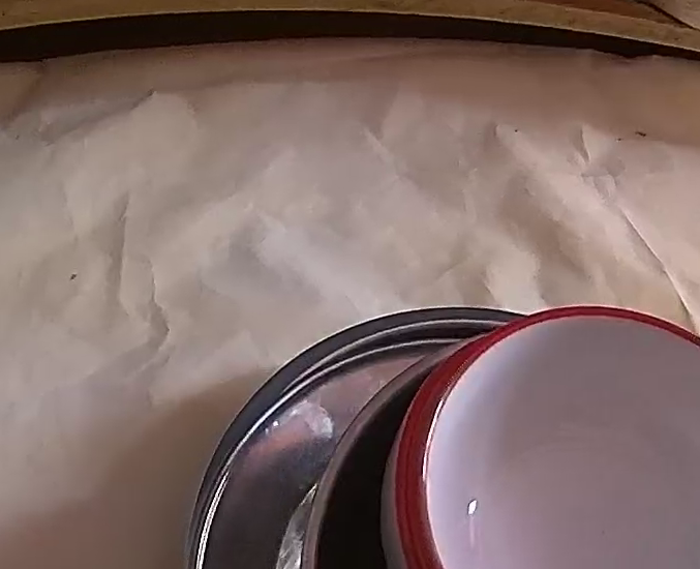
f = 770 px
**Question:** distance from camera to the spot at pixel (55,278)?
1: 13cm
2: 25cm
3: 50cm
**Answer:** 2

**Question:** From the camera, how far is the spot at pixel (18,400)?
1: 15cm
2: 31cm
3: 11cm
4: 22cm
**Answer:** 4

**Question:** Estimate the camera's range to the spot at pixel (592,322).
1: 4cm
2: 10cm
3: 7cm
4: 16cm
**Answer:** 4

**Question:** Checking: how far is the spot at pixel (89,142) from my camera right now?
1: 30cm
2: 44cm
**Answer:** 1

